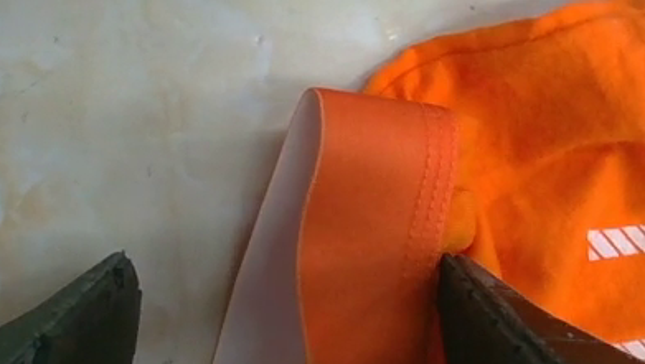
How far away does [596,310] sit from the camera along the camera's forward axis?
0.550 feet

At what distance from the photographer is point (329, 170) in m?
0.134

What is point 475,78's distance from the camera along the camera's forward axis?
15.6cm

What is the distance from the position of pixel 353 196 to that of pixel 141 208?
0.167 feet

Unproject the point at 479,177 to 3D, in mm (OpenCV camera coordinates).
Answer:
(34, -1, 160)

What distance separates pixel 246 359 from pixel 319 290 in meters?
0.029

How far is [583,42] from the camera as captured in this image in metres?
0.148

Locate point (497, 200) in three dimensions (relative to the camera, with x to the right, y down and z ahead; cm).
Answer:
(3.9, 0.4, 16.1)

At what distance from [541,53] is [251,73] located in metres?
0.062

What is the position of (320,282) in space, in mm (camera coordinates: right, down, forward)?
(-1, 19, 136)

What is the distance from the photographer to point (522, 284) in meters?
0.162

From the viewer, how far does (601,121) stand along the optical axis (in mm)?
153

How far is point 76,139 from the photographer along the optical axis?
0.152 m

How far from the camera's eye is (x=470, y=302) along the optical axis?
0.408ft

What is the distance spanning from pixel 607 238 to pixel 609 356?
0.076 meters

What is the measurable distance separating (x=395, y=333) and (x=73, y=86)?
0.085 metres

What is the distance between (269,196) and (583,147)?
68mm

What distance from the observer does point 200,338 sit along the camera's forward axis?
6.41 inches
